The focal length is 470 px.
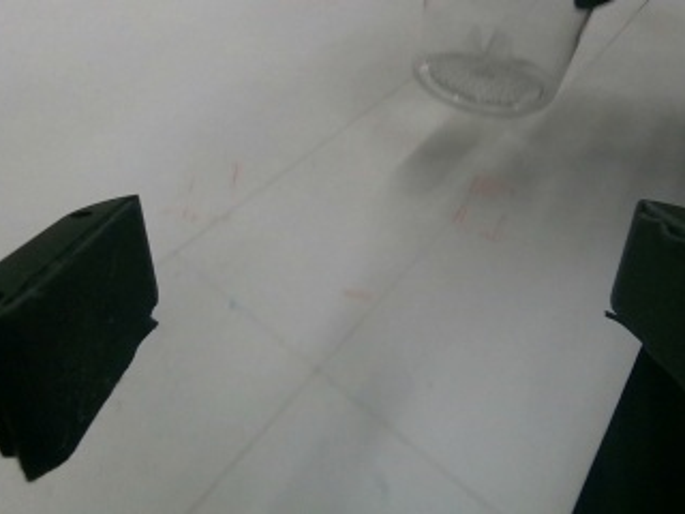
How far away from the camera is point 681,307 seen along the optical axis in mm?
70

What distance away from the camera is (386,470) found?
0.174 meters

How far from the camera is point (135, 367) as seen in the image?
0.633 feet

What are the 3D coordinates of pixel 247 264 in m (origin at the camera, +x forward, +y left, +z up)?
(0.227, 0.046, -0.004)

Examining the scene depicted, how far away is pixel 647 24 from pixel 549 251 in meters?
0.325

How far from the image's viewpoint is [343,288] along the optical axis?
22.3 cm

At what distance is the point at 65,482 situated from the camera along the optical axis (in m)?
0.165

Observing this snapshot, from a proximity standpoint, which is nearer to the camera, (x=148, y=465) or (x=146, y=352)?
(x=148, y=465)

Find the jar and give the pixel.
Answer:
(484,73)

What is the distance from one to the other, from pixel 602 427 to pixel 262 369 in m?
0.144

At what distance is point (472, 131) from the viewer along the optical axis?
303 millimetres

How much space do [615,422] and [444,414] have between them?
7.3 cm

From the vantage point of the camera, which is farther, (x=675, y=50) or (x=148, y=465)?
(x=675, y=50)

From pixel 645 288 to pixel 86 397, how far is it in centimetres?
9.2

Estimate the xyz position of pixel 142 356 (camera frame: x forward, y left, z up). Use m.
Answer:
(0.195, 0.083, -0.042)

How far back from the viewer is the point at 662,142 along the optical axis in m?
0.311

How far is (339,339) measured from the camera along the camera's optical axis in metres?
0.206
